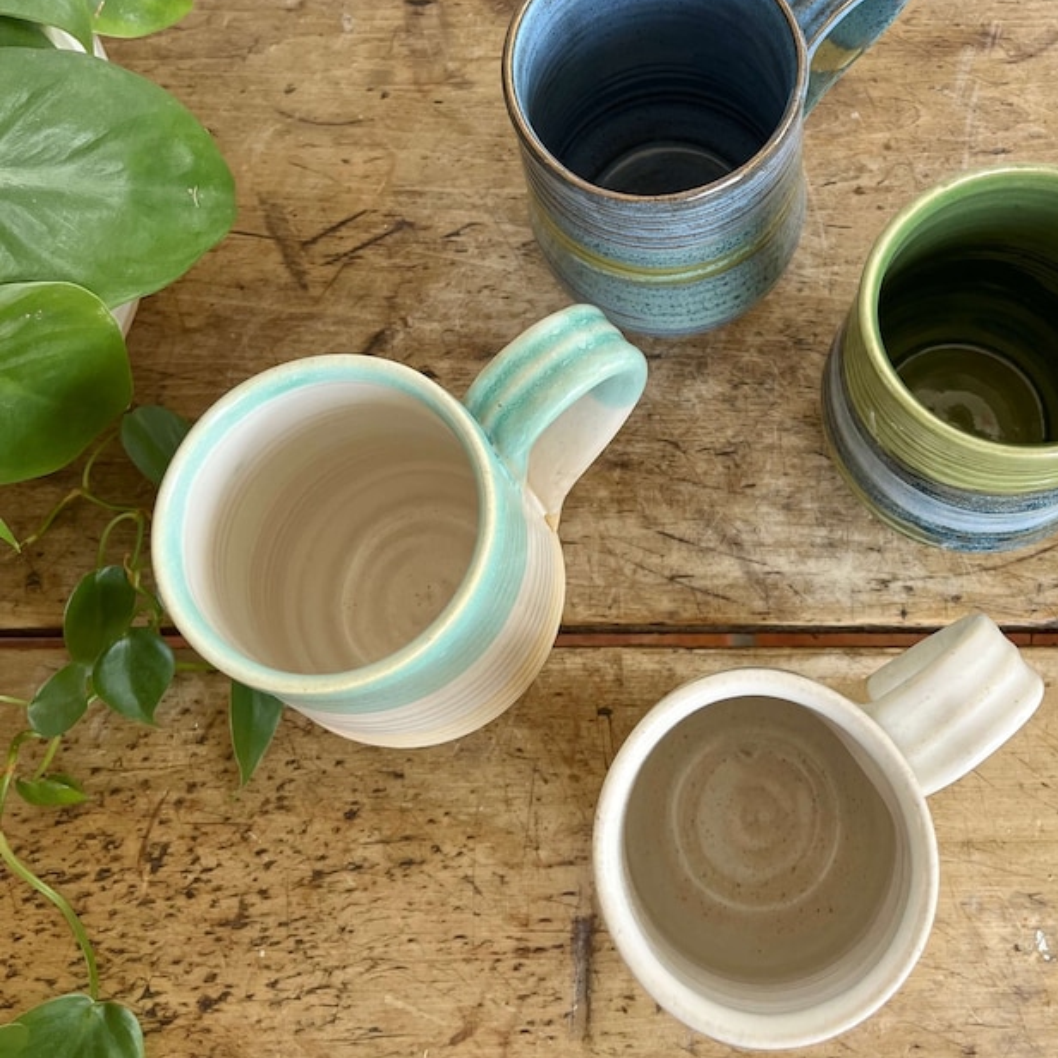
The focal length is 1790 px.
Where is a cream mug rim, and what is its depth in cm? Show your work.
Position in the image: (909, 832)
Opposite edges: (717, 670), (809, 1045)
Span in pixels = √((809 − 717)² + (1045 − 670)²) = 386 px
Real span ≈ 9.0 cm
Depth = focal length × real span ÷ span in pixels = 1790 × 9.0 ÷ 386 = 41.7 cm
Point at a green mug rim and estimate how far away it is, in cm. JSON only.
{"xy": [979, 447], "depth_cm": 43.2}
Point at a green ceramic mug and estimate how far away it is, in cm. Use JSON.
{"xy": [1019, 339], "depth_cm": 50.9}
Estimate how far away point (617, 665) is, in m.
0.51
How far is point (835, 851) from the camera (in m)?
0.48
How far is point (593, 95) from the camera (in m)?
0.52
